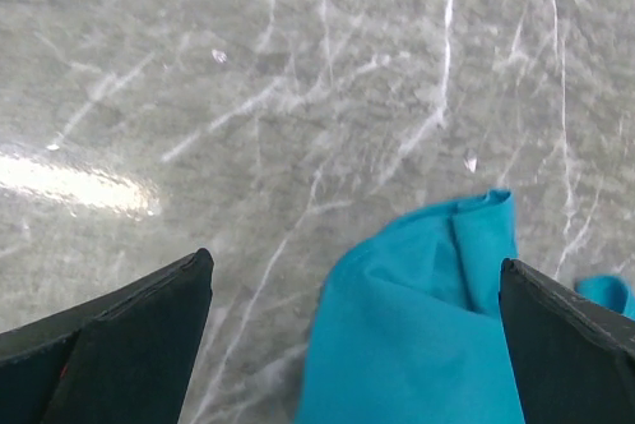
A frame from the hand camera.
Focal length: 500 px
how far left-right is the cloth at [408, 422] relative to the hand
Right: 2.4 cm
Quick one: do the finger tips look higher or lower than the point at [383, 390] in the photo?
Higher
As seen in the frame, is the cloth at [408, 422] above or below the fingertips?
Below
